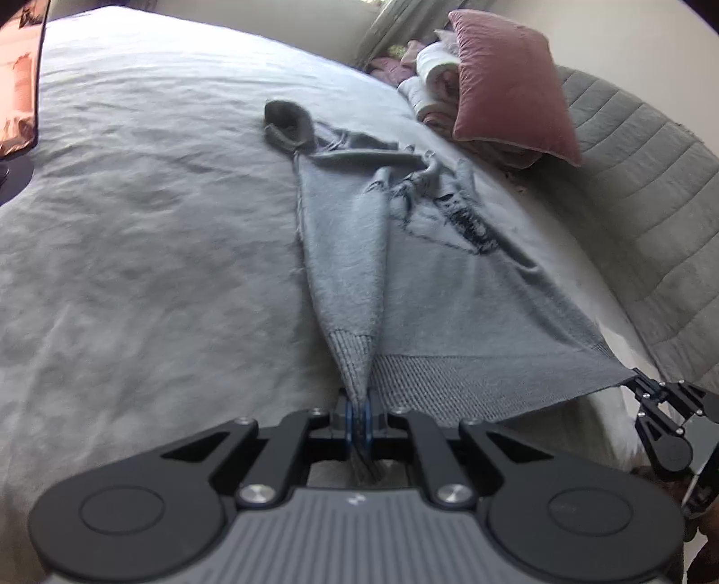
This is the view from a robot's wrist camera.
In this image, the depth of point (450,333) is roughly 26 centimetres.
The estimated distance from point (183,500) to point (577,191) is 123 centimetres.
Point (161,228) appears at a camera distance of 19 centimetres.
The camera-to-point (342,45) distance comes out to 178 centimetres.
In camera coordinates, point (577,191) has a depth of 89 centimetres.
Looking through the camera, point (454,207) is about 45 centimetres away.
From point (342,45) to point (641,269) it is 225 centimetres.
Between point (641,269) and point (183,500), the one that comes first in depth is point (183,500).
